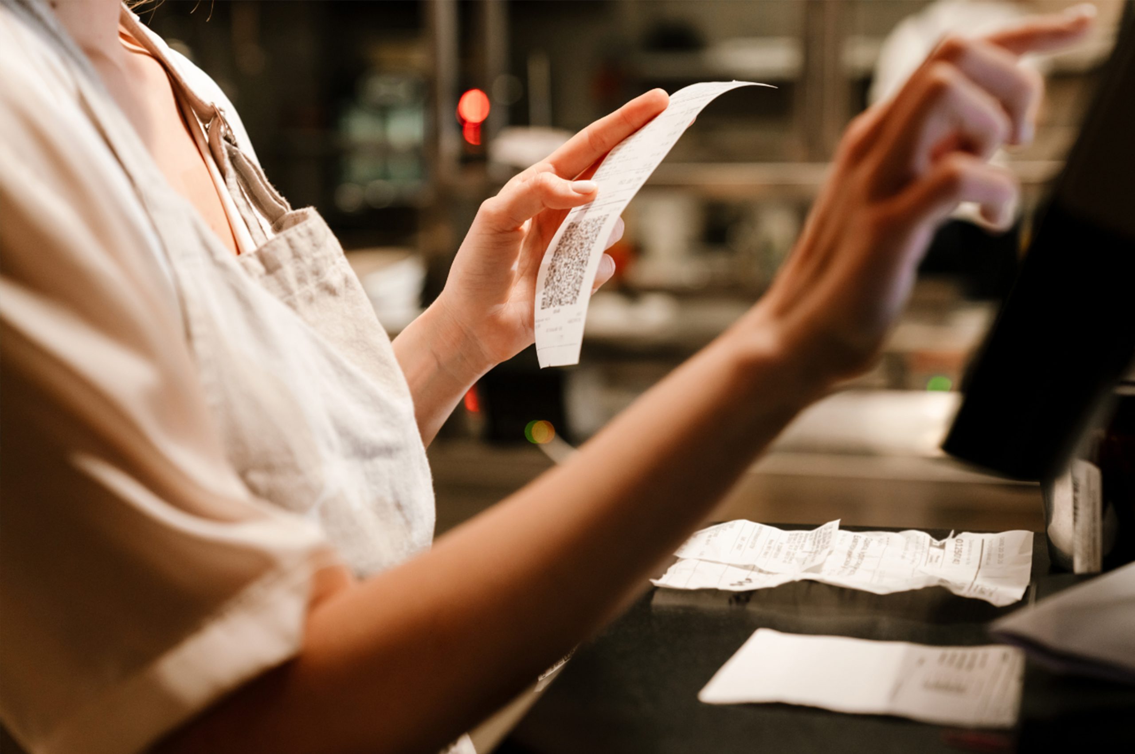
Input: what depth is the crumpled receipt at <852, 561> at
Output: Roughly 32.4 inches.
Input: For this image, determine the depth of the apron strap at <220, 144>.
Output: Depth: 34.1 inches.
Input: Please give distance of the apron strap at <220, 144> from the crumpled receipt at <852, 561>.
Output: About 16.8 inches apart.
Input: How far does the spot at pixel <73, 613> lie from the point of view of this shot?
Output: Approximately 24.6 inches.
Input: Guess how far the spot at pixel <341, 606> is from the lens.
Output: 24.9 inches from the camera.
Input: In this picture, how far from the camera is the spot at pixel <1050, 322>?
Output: I'd estimate 25.8 inches.
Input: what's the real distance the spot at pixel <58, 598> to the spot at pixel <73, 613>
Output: Approximately 0.4 inches.
